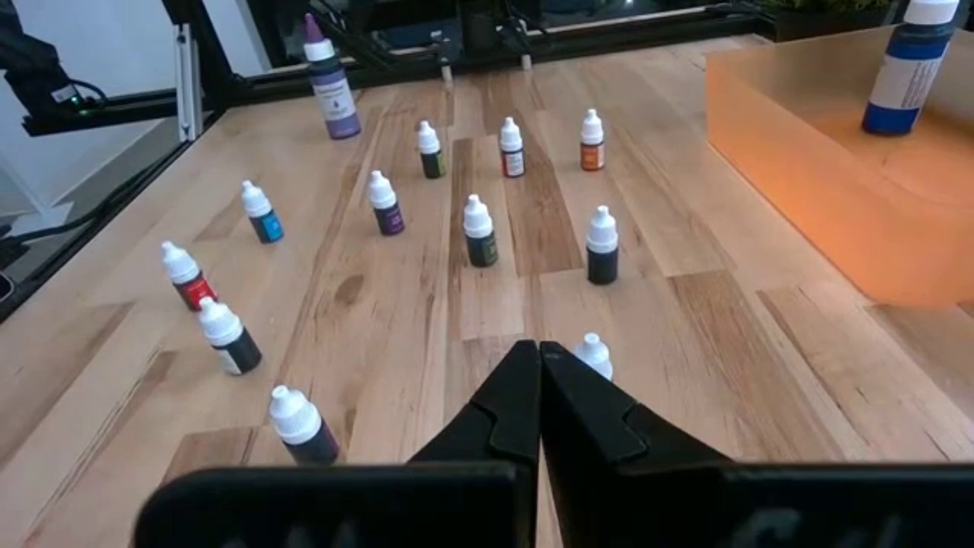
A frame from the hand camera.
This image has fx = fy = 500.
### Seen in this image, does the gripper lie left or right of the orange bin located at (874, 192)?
Left.

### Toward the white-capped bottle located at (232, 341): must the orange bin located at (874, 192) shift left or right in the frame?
Left.

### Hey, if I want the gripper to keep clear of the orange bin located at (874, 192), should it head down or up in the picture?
Down.

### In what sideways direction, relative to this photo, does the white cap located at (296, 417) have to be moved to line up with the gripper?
Right.

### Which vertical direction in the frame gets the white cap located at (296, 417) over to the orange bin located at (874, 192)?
Up.

